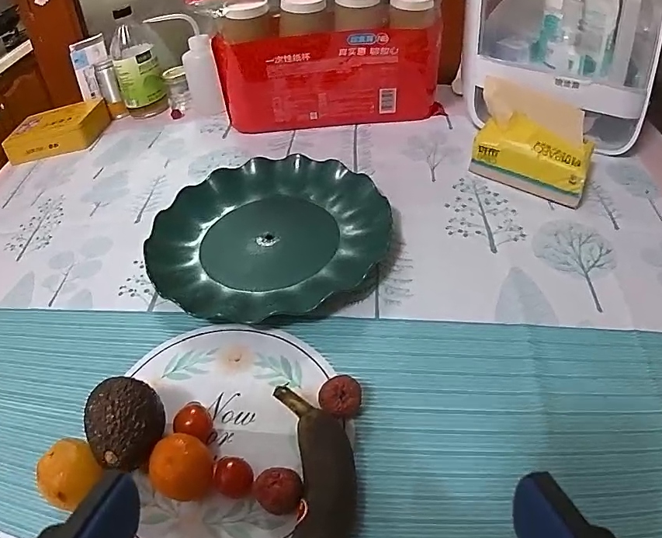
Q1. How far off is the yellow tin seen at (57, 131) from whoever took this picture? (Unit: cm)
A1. ~66.1 cm

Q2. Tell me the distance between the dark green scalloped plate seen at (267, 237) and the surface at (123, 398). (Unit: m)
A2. ~0.228 m

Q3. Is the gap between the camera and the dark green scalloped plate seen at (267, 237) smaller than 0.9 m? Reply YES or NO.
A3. YES

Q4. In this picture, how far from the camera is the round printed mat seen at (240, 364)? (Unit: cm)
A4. ~37.1 cm

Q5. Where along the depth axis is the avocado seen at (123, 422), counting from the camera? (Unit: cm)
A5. ~27.9 cm

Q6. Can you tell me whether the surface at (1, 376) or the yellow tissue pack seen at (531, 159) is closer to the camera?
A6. the surface at (1, 376)

